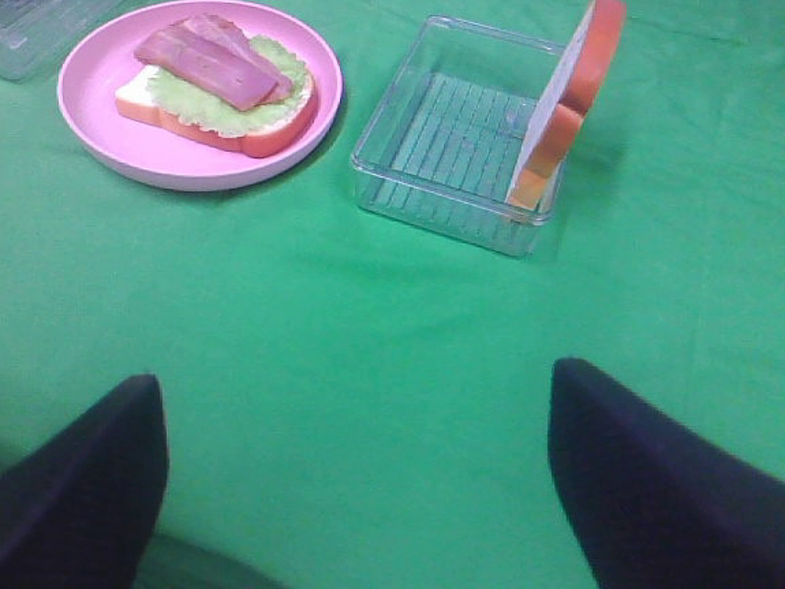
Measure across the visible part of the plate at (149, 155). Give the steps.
True size ~ 20.2 cm
Edges: (58, 94), (340, 94)
Size in the image = 340 - 58 = 282 px
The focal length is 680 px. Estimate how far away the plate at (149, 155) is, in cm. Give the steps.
Distance from the camera = focal length * true size / size in the image = 680 * 20.2 / 282 = 48.7 cm
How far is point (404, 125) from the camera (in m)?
0.529
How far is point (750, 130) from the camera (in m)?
0.553
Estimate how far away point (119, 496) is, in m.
0.098
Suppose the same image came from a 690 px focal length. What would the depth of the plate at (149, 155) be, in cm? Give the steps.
Distance from the camera = focal length * true size / size in the image = 690 * 20.2 / 282 = 49.4 cm
